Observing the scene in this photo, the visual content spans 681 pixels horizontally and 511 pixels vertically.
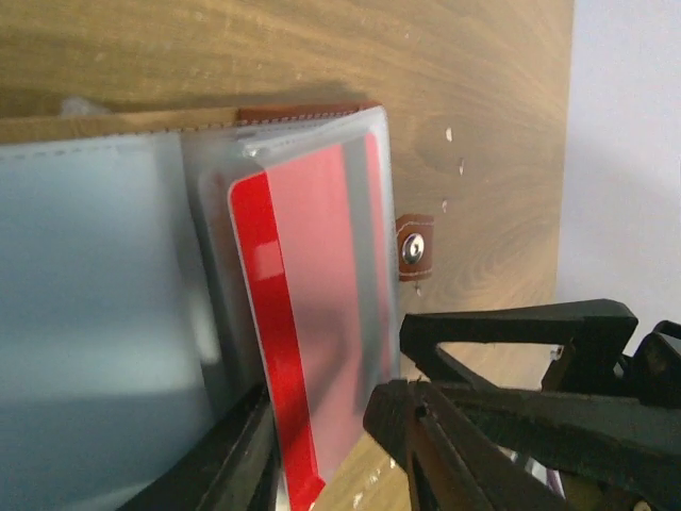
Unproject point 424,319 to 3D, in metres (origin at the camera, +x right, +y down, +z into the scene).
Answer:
(0.031, 0.022, 0.154)

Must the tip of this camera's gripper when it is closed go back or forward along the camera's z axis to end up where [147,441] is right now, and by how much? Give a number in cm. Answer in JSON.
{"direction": "back", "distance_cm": 2.6}

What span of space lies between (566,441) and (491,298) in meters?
0.18

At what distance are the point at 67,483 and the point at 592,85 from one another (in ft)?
1.89

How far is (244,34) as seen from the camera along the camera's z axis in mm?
89

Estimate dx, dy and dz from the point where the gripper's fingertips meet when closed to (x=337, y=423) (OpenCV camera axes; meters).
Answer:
(-0.001, 0.009, 0.014)

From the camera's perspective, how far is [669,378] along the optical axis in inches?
4.54

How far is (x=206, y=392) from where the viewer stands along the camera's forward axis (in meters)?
0.08

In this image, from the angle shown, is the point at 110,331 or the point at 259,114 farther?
the point at 259,114

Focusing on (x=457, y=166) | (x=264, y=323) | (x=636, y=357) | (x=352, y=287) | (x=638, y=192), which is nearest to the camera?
(x=264, y=323)

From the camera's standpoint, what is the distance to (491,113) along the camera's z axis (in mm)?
232

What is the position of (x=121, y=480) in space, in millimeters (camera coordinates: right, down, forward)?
(-35, 36, 67)

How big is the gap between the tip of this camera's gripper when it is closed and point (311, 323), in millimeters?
21

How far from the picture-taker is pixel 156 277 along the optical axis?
0.224ft

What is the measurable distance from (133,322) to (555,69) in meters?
0.42

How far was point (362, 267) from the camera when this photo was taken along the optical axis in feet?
0.37

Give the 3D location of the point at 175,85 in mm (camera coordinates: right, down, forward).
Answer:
(-31, -33, 78)

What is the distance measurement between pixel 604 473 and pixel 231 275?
0.09 metres

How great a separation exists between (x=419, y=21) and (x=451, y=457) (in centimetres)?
15.0

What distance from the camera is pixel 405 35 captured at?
0.15 metres

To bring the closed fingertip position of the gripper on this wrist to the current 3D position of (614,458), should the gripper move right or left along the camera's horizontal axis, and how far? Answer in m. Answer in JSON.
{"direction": "right", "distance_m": 0.055}

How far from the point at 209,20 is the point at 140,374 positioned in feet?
0.22

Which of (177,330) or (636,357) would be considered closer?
(177,330)

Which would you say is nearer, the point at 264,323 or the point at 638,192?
the point at 264,323

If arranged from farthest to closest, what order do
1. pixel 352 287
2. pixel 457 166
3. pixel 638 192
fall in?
pixel 638 192
pixel 457 166
pixel 352 287

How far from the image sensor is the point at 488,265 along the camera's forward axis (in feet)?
0.84

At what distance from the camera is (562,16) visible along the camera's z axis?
0.38 meters
